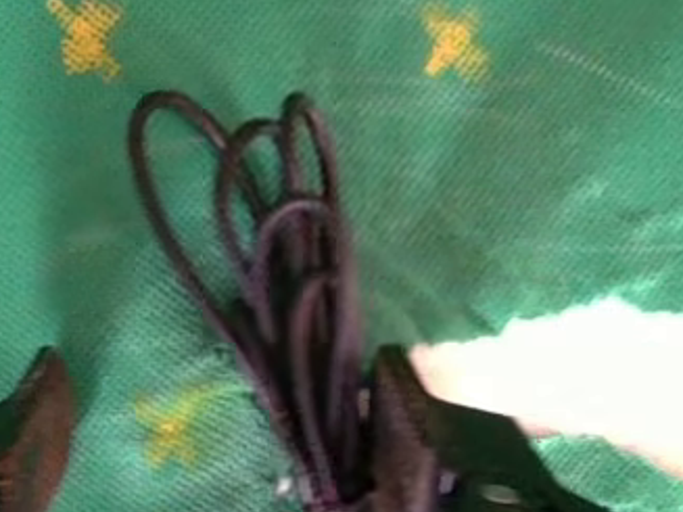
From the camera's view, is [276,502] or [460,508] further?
[276,502]

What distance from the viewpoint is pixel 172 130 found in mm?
157

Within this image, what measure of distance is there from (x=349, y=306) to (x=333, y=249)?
0.010 meters

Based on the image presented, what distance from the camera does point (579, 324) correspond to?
0.177m

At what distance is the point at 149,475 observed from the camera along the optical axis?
0.504 feet

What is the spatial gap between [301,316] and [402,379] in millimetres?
20

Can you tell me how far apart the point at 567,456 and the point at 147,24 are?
0.355 feet

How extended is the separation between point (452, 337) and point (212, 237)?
0.154 ft

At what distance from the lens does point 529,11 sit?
0.575 ft

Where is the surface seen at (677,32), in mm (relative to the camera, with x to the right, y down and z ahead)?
(58, -39, 183)

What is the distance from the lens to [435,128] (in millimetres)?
170

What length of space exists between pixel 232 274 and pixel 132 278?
17mm

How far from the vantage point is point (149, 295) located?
15.5 centimetres

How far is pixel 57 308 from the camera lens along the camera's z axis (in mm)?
151

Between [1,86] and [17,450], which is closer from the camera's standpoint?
[17,450]

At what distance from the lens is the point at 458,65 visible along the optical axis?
0.562 feet

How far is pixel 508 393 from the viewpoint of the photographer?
0.173 m

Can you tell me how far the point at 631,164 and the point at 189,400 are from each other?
0.091 metres

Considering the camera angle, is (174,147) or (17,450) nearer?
(17,450)

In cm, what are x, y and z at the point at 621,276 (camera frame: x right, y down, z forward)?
(4.9, 0.4, 17.9)

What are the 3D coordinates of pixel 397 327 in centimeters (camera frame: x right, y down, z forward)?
(0.9, 1.3, 16.7)
